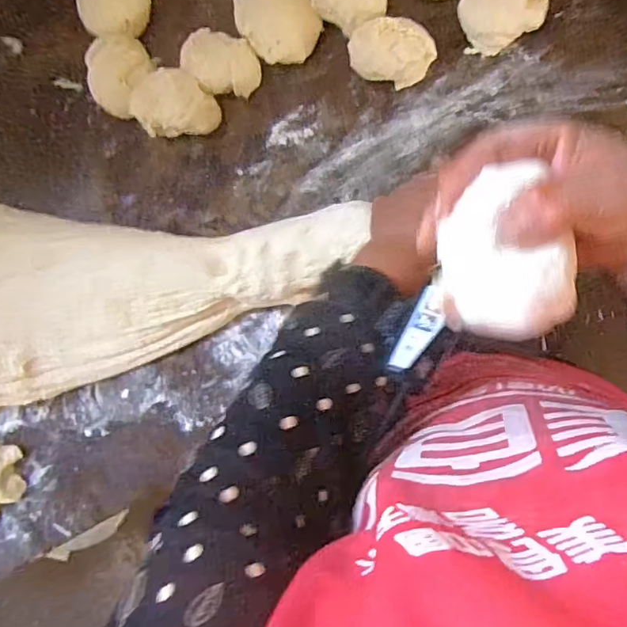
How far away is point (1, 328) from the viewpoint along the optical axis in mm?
564

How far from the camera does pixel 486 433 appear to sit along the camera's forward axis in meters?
0.29

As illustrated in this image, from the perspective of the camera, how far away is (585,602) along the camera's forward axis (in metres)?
0.17

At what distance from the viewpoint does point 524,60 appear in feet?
1.63

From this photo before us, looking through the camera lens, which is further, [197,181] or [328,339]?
[197,181]

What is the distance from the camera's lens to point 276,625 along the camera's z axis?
20.4 cm

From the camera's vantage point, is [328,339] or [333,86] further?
[333,86]

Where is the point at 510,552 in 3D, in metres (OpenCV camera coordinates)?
(0.077, 0.092, 0.197)

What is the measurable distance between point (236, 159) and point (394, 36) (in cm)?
20.8

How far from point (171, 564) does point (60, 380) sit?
40.0cm

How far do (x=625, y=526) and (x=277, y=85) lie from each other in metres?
0.51

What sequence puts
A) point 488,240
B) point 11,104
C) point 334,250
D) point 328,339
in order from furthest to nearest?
point 11,104
point 334,250
point 328,339
point 488,240

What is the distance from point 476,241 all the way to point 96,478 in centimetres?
51.5

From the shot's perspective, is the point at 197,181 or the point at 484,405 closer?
the point at 484,405

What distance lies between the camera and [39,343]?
0.56m

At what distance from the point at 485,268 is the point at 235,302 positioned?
336 mm

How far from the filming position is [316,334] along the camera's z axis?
1.051 feet

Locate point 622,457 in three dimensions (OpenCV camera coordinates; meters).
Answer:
(0.142, 0.066, 0.224)

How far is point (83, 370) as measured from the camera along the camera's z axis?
1.876 ft

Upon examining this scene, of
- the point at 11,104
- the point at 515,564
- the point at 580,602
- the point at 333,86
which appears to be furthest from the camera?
the point at 11,104

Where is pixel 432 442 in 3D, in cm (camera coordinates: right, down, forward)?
(7.0, 7.5, 29.7)

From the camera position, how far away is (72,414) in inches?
23.37

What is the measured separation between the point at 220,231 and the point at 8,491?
349 millimetres
